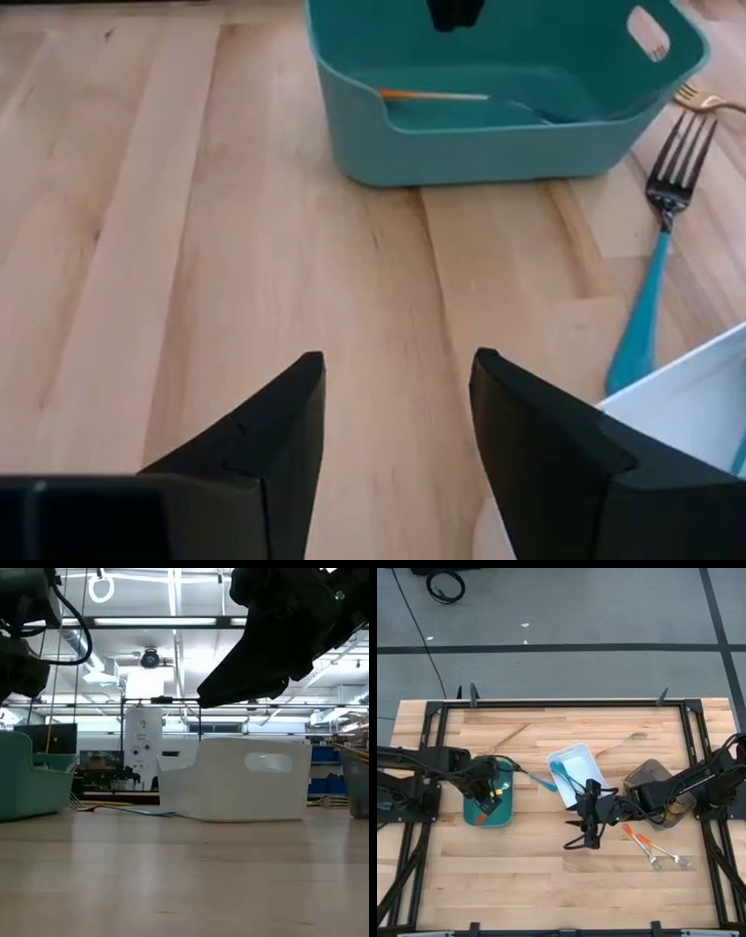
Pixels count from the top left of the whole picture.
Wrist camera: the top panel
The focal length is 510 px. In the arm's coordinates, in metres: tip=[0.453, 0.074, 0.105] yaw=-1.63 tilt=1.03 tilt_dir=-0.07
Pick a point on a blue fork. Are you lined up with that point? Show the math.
Blue fork: pixel (650, 290)
Going straight down, the gripper lands at: (381, 507)
Offset right in the image ≈ 0.141 m
Offset up in the image ≈ 0.104 m
Image right, in the arm's axes = (cos(yaw), sin(yaw)) = (cos(-1.63), sin(-1.63)) = (-0.059, -0.998)
Image up, in the arm's axes = (-sin(yaw), cos(yaw)) = (0.998, -0.059)
Move = offset right × image right + offset up × image up = 0.141 × (-0.059, -0.998) + 0.104 × (0.998, -0.059) = (0.095, -0.147) m
Target = tip + move = (0.453, 0.074) + (0.095, -0.147) = (0.548, -0.073) m
Length of the move = √(0.095² + (-0.147)²) = 0.175 m
Lined up (within 0.02 m)? 0.175 ≥ 0.02, so no
